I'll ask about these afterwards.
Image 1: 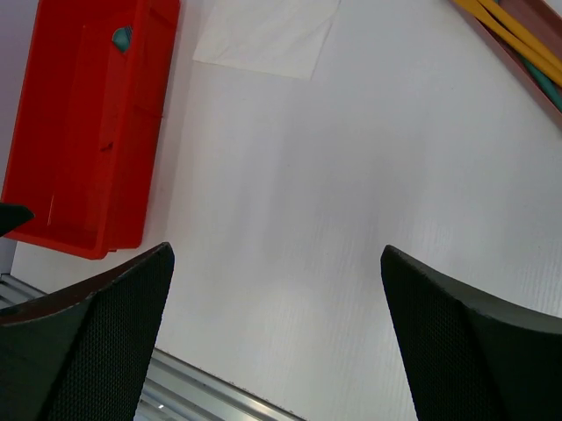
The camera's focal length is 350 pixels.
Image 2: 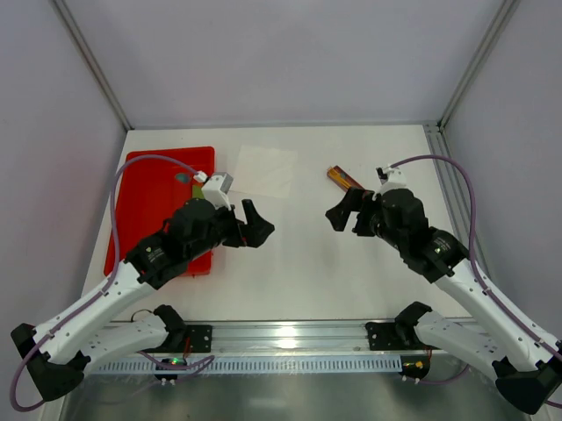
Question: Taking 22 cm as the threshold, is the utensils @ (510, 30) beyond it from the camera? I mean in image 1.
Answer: yes

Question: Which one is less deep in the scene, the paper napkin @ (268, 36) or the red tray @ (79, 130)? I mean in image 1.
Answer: I'd say the paper napkin.

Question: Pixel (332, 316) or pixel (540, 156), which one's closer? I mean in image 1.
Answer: Pixel (540, 156).

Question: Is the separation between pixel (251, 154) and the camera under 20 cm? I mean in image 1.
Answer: no

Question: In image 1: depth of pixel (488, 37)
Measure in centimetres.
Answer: Looks like 32.5 cm.

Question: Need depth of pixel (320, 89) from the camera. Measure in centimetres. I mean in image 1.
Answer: I'd say 40.2 cm.

